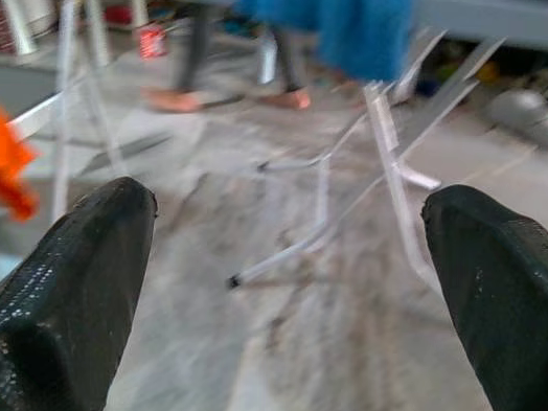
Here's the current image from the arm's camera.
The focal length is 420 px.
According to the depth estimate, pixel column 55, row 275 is 6.2 cm from the camera.
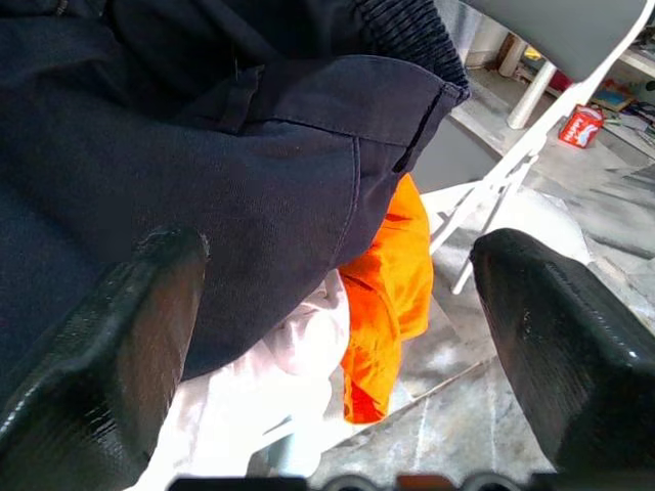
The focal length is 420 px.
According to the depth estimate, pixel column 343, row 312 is 19.3 cm from the camera.
